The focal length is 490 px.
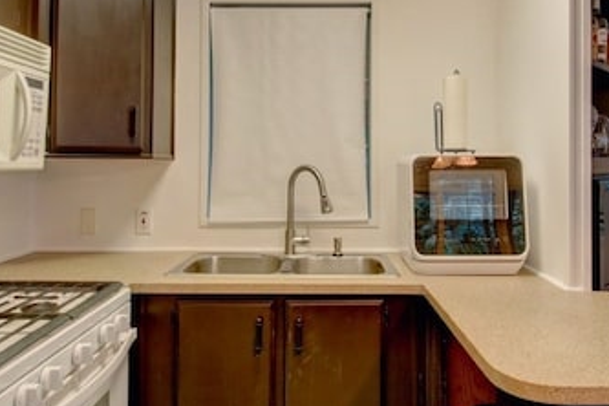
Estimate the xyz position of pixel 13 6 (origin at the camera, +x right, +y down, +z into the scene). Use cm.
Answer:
(-89, -61, 151)

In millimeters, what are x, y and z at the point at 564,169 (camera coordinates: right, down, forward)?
(786, -107, 1451)

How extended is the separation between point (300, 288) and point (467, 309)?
562mm

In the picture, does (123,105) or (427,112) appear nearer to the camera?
(123,105)

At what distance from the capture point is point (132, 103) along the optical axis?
1.83 meters

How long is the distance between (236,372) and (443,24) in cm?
164

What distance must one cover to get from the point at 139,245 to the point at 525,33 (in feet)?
5.94

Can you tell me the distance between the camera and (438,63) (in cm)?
213

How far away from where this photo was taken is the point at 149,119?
190 centimetres

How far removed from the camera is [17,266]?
6.43 ft

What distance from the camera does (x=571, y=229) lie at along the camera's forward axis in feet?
4.72

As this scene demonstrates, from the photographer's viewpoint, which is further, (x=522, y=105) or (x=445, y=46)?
(x=445, y=46)

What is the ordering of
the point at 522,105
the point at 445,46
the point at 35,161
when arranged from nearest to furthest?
the point at 35,161
the point at 522,105
the point at 445,46

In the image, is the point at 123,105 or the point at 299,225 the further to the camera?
the point at 299,225

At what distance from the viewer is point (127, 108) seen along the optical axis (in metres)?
1.82

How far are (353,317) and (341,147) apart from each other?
2.62 feet

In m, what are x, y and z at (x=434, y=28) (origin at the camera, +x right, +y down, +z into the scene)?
(0.59, -0.79, 2.12)

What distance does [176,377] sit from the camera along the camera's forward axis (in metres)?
1.73

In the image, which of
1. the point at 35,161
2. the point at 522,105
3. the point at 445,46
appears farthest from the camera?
the point at 445,46

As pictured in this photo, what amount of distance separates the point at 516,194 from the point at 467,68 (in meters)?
0.73

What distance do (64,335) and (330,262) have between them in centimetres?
113

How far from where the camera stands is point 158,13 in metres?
1.93

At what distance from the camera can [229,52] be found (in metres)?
2.16
